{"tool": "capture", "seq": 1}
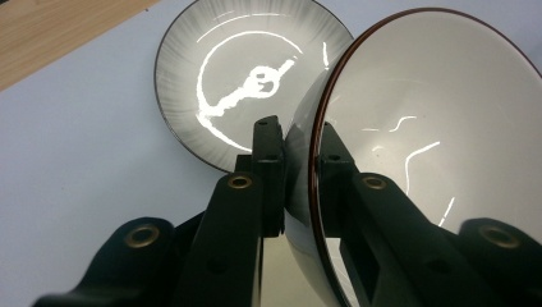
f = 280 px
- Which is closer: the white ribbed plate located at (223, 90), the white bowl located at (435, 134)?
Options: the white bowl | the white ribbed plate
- the white bowl
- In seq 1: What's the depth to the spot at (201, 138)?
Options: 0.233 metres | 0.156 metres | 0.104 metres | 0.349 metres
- 0.233 metres
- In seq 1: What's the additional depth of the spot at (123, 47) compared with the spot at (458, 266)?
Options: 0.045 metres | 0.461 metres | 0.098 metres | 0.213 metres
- 0.213 metres
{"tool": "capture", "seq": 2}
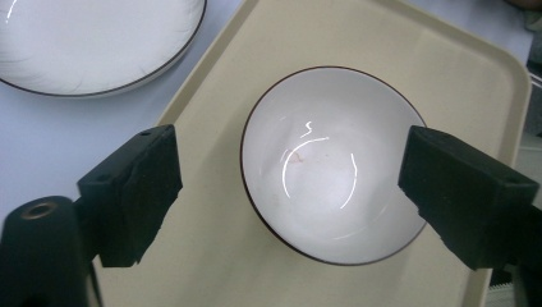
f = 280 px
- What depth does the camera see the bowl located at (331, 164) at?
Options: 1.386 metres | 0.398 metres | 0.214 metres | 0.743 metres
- 0.214 metres
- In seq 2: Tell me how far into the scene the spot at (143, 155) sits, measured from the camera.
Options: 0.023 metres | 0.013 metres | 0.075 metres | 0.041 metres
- 0.075 metres
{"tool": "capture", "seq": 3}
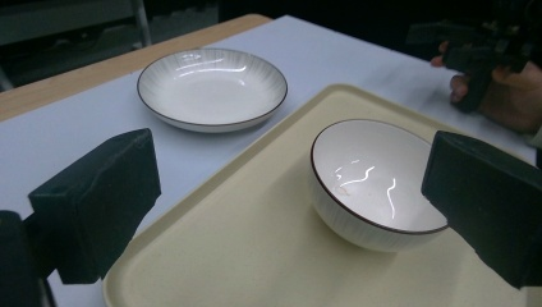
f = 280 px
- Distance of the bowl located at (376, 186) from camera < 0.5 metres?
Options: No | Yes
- Yes
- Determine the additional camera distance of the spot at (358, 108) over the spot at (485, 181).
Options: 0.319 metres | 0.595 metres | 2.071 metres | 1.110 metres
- 0.319 metres
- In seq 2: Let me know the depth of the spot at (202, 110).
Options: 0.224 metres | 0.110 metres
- 0.224 metres
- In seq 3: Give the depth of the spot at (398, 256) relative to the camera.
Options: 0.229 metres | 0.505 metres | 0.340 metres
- 0.229 metres
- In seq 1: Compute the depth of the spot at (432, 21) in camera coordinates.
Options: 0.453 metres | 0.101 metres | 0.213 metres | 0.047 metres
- 0.101 metres
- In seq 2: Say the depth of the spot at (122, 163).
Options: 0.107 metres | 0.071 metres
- 0.071 metres
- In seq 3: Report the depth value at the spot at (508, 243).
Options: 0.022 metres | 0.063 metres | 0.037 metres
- 0.063 metres
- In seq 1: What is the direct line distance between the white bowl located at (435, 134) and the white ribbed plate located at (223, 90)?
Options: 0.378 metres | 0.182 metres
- 0.182 metres
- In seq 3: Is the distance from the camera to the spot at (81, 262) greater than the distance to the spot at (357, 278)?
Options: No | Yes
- No
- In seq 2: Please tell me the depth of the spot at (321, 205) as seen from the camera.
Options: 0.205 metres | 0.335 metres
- 0.205 metres
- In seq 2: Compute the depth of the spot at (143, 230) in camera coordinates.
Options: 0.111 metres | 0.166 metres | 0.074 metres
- 0.074 metres
